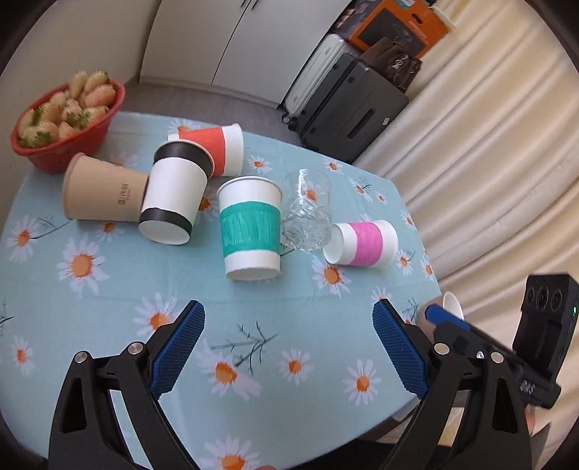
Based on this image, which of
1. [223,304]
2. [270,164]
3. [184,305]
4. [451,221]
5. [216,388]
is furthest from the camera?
[451,221]

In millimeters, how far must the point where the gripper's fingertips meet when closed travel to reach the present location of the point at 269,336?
112

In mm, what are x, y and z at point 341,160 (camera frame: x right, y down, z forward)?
(312, -496, 1277)

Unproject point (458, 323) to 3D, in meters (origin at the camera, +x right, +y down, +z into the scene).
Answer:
(0.171, 0.083, 0.170)

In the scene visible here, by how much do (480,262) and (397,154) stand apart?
71.8cm

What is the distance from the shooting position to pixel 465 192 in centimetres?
74.5

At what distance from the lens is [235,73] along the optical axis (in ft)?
3.584

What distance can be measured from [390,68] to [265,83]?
809mm

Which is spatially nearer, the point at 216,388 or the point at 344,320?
the point at 216,388

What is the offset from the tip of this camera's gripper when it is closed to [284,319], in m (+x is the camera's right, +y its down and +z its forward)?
(-0.007, 0.051, 0.107)

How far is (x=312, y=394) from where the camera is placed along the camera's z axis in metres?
0.204

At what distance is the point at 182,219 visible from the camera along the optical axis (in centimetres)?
18.5

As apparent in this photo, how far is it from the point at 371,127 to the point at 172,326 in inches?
50.98

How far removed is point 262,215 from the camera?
21.2 centimetres

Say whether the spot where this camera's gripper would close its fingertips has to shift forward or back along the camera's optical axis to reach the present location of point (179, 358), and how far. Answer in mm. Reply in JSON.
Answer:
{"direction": "back", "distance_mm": 54}

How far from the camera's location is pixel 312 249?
29.1 centimetres

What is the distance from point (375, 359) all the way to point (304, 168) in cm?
34.2

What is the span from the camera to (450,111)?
2.428ft

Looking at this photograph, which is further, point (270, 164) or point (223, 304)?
point (270, 164)

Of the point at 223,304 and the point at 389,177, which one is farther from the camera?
the point at 389,177

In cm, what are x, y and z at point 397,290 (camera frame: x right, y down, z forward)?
(18.9, 8.5, 35.9)

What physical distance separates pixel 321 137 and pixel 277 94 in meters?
0.540

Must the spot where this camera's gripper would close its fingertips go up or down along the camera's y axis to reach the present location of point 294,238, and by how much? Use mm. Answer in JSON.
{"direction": "up", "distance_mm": 39}

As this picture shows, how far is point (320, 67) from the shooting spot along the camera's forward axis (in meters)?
1.024

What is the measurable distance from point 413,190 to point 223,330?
1113mm

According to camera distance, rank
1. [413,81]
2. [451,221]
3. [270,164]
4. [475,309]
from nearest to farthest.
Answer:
[270,164] → [475,309] → [451,221] → [413,81]

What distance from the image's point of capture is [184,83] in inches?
41.21
